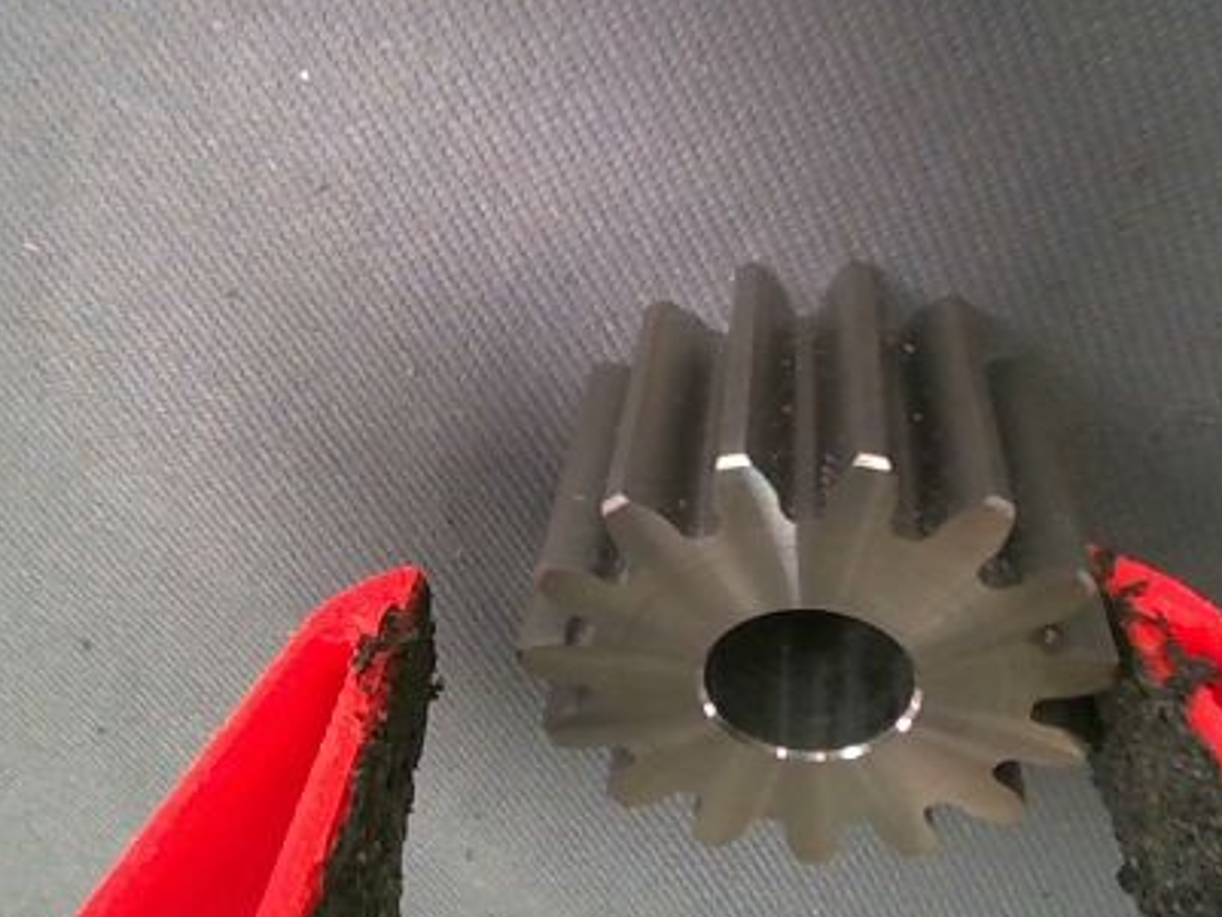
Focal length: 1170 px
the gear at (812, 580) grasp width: 3.9 cm.
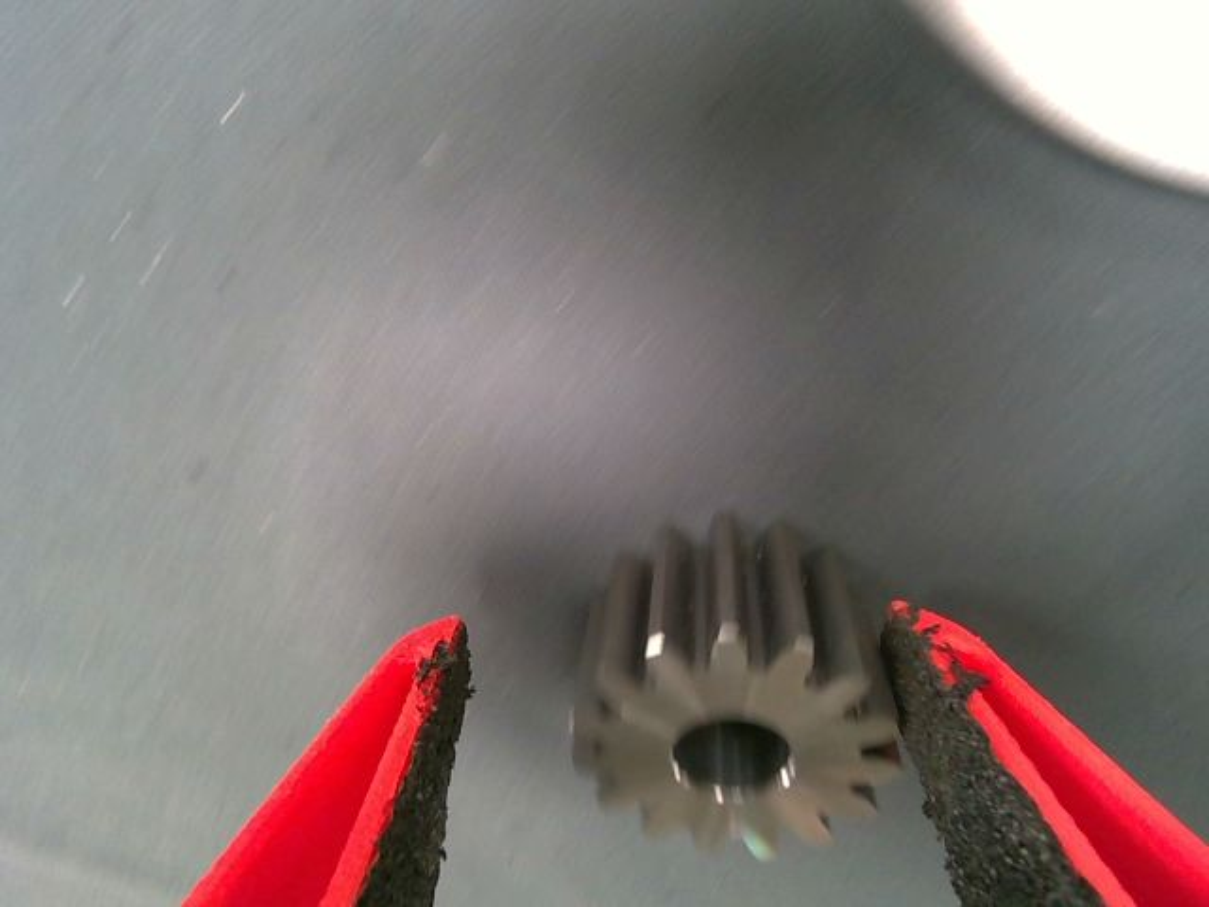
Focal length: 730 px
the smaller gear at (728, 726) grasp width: 3.7 cm.
